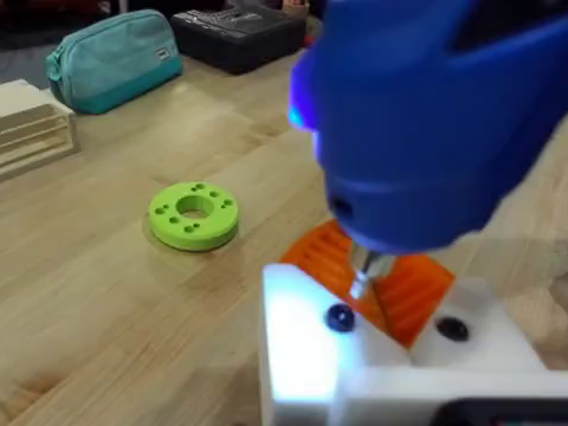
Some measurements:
- the spot at pixel [344, 170] depth from viewpoint: 10.4 cm
- nearer the camera, the spot at pixel [471, 175] or the spot at pixel [186, 368]: the spot at pixel [471, 175]
- the spot at pixel [146, 279] depth: 36.2 cm
- closer one (the spot at pixel [357, 215], the spot at pixel [27, 224]): the spot at pixel [357, 215]
- the spot at pixel [186, 368] ↔ the spot at pixel [344, 170] distance: 25.1 cm
- the spot at pixel [146, 279]–the spot at pixel [27, 224] distance: 13.5 cm
- range to the spot at pixel [259, 45]: 75.5 cm
